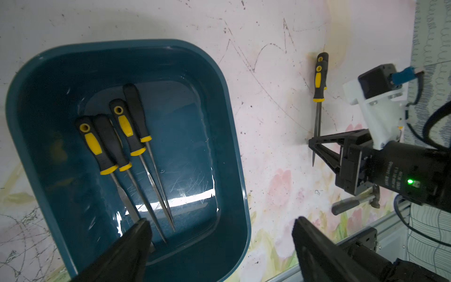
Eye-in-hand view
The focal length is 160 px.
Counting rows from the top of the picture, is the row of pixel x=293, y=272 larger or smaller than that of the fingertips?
larger
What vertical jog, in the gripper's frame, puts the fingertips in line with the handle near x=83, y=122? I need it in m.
0.028 metres up
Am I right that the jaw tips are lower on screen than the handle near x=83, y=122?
yes
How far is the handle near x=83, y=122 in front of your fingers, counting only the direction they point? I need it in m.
0.087 metres
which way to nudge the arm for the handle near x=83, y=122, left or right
left
